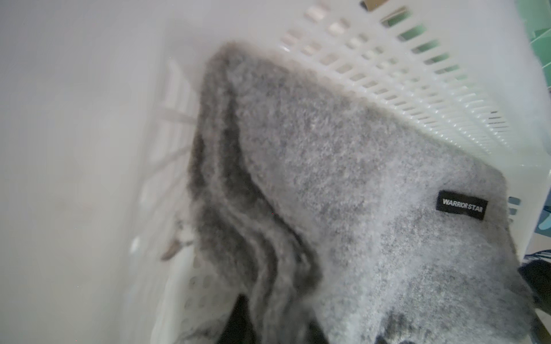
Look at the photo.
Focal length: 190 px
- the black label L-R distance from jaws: Right by 0.158 m.
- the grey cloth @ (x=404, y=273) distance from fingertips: 0.126 m.
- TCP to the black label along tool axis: 0.073 m.
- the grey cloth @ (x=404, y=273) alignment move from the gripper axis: Right by 0.106 m, down by 0.053 m.
